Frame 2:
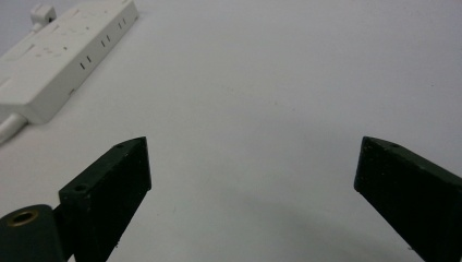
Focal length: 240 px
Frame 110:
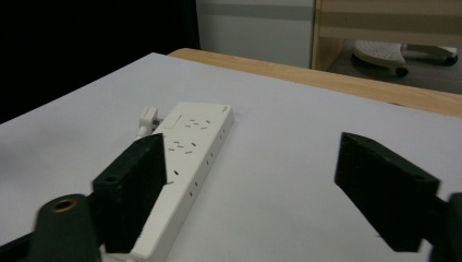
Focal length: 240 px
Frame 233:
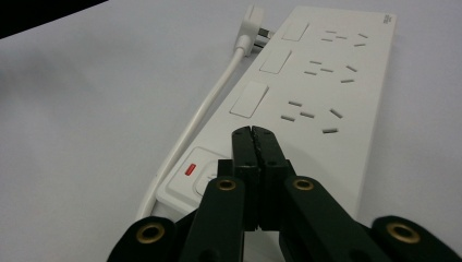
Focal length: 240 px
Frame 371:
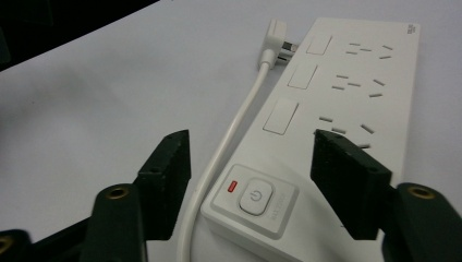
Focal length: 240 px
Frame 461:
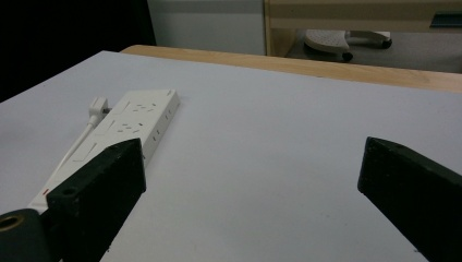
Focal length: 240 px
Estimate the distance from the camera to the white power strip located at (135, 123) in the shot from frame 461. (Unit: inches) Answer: ~12.2 in
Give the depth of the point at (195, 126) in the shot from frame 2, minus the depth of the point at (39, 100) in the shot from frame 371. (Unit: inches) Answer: -3.0 in
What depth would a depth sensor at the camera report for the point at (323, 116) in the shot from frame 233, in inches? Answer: ~5.1 in
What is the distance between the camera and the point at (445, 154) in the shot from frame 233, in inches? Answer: ~5.3 in
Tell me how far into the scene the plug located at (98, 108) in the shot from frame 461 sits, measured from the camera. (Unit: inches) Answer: ~13.4 in
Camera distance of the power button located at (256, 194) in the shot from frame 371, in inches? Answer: ~4.7 in
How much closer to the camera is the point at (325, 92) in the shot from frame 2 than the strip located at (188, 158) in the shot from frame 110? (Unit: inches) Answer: 2.5 in
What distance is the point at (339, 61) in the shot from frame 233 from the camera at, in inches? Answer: ~6.3 in
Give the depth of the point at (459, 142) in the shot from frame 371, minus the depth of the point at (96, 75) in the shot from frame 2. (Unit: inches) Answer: -4.0 in
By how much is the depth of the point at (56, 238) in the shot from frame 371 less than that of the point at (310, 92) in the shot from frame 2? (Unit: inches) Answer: 5.4 in
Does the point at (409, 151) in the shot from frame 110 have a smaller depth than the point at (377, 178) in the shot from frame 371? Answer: nope
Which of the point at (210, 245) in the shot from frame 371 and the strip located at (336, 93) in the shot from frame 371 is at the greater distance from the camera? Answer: the strip located at (336, 93) in the shot from frame 371
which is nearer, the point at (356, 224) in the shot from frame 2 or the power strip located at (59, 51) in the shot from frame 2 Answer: the point at (356, 224) in the shot from frame 2
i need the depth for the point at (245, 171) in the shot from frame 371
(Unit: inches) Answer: ~5.1 in
